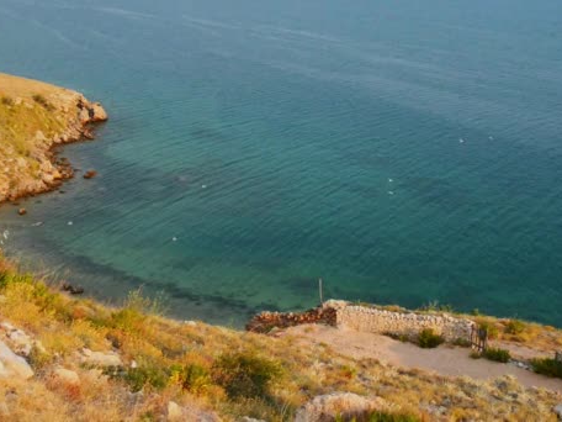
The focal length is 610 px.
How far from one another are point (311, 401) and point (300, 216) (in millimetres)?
41263

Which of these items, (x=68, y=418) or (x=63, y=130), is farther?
(x=63, y=130)

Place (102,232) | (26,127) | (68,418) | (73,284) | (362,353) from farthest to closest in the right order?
(26,127)
(102,232)
(73,284)
(362,353)
(68,418)

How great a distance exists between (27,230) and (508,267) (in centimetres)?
3852

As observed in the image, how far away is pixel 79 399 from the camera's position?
1185 cm

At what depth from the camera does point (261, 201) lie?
188ft

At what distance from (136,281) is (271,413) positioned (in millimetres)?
30721

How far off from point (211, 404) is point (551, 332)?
27.7 meters

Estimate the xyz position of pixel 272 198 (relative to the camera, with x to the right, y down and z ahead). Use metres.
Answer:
(-0.78, -1.24, 58.19)

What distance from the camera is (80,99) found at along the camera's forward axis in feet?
257

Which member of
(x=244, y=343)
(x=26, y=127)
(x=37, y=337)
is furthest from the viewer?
(x=26, y=127)

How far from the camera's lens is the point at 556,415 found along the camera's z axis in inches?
799

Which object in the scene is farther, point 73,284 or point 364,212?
point 364,212

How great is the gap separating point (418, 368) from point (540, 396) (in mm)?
5516

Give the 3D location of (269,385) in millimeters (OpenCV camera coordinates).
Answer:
(-328, 4845, 16889)

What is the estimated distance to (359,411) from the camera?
13831mm

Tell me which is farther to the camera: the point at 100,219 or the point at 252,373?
the point at 100,219

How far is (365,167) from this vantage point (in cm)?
6677

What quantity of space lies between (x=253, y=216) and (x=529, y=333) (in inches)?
1046

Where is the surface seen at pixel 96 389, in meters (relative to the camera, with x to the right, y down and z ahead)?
(-3.88, 3.75, 12.68)

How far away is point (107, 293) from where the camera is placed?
137 ft

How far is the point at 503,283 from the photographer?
4603cm

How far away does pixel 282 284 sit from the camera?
44.8 metres
